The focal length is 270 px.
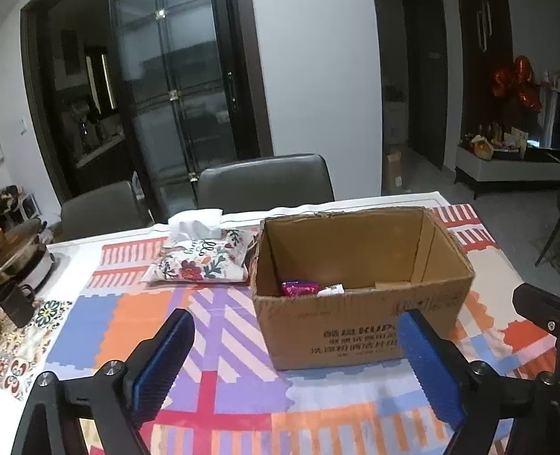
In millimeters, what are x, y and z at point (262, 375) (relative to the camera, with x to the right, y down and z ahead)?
(-26, 198, 328)

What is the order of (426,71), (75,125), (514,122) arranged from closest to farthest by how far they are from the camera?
(514,122)
(75,125)
(426,71)

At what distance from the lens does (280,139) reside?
136.9 centimetres

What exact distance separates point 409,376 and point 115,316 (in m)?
0.520

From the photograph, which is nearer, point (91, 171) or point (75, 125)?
point (91, 171)

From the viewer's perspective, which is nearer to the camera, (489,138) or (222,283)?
(222,283)

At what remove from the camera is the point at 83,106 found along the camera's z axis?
7.292ft

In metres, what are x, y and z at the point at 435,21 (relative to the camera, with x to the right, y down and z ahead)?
(1.533, -2.125, 1.845)

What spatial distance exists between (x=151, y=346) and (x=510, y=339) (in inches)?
17.94

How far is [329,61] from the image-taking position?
1144 mm

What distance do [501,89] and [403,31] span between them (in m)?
1.606

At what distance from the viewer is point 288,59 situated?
1.141m

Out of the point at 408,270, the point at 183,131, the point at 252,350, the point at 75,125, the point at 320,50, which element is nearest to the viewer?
the point at 252,350

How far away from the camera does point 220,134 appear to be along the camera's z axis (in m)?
1.458

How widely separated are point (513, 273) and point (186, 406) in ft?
1.986

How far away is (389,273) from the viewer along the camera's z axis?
1.336 feet

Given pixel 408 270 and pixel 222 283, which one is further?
pixel 222 283

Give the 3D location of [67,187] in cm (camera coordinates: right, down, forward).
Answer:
(-155.4, -30.5, 153.0)

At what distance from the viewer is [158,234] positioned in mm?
675

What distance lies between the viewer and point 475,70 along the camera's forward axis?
163.9cm

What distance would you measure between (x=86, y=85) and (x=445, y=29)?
3.778 meters

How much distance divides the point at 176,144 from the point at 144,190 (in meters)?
0.378

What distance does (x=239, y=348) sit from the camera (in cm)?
37.1
